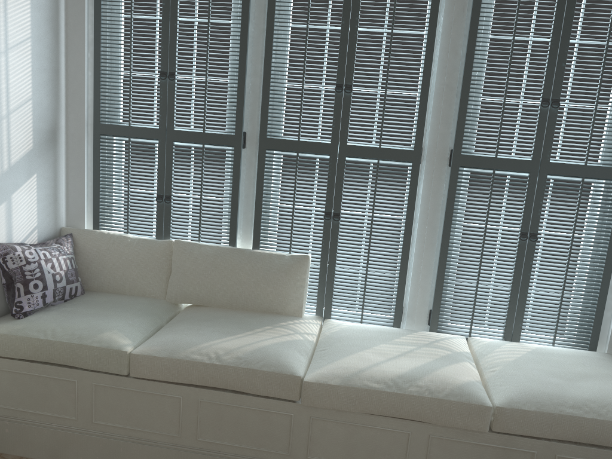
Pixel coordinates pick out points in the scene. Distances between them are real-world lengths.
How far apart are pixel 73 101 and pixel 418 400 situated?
95.4 inches

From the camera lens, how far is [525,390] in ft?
7.34

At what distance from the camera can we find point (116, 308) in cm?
275

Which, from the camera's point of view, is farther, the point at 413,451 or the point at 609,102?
the point at 609,102

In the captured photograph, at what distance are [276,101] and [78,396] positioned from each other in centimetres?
174

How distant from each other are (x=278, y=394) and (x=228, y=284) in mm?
779

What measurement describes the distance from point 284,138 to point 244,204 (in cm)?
43

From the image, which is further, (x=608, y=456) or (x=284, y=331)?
(x=284, y=331)

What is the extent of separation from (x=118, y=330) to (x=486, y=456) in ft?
5.64

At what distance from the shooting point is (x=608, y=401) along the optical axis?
85.7 inches

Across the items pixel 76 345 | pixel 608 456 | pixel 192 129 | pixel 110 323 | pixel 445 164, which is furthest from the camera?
pixel 192 129

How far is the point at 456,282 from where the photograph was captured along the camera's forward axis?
2843 millimetres

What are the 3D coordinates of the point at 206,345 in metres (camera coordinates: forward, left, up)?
(2.41, 0.45, -0.53)

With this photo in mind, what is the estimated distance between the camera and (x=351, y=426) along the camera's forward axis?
226 centimetres

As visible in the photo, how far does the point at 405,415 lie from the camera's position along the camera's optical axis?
7.17 ft

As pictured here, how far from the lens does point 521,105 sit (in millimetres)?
2702

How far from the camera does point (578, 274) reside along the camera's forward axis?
2.74m

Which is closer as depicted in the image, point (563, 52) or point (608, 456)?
point (608, 456)

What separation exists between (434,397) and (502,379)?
399 mm

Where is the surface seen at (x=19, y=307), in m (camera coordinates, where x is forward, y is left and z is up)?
(2.56, 1.38, -0.38)

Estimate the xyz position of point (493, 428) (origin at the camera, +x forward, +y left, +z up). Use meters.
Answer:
(2.16, -0.76, -0.81)

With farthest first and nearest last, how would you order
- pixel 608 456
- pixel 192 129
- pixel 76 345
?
pixel 192 129 → pixel 76 345 → pixel 608 456

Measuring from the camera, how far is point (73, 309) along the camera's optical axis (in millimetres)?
2703
